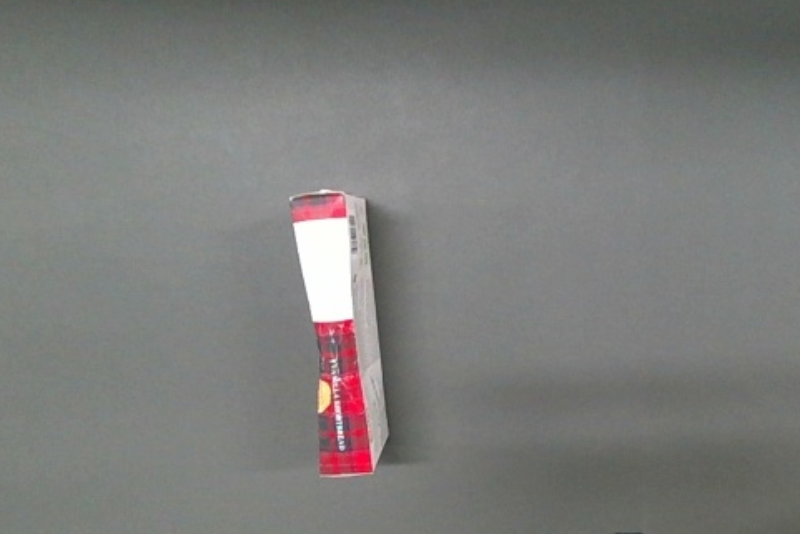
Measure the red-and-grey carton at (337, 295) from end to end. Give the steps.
Physical span ≈ 21.5 cm
Endpoints: (326, 190), (358, 474)
Apparent span = √((358 − 326)² + (474 − 190)²) = 286 px
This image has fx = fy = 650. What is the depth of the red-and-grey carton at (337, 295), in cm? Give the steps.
Depth = focal length × physical span / apparent span = 650 × 21.5 / 286 = 48.9 cm
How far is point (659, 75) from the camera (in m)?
0.495
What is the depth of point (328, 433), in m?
0.492
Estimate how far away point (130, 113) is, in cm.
50.1
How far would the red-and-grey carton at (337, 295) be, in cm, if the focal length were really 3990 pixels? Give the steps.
Depth = focal length × physical span / apparent span = 3990 × 21.5 / 286 = 299.9 cm
